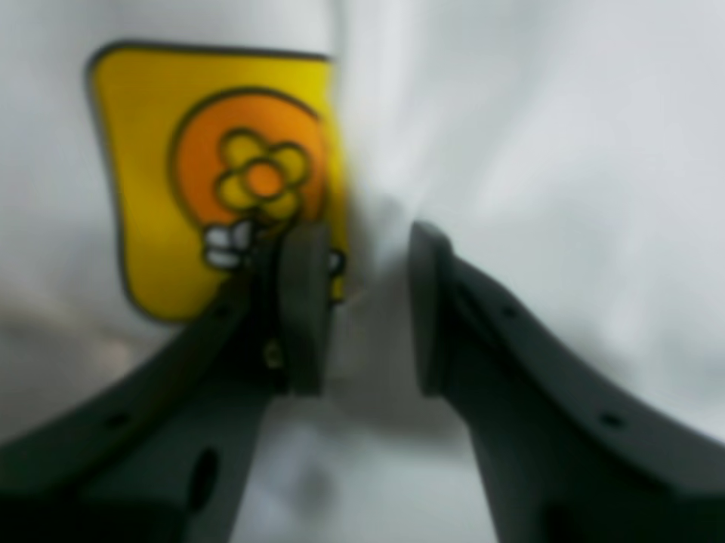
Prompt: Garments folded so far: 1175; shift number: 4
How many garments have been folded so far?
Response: 1175 garments

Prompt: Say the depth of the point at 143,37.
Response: 12.2 cm

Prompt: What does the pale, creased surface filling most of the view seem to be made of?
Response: It seems to be made of soft white fabric.

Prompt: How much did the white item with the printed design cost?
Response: The photo can't tell that.

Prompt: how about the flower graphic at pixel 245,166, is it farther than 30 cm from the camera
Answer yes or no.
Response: no

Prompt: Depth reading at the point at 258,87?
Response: 12.3 cm

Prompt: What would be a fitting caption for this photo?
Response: Dark gripper reaching toward white cloth

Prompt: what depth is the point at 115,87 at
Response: 12.4 cm

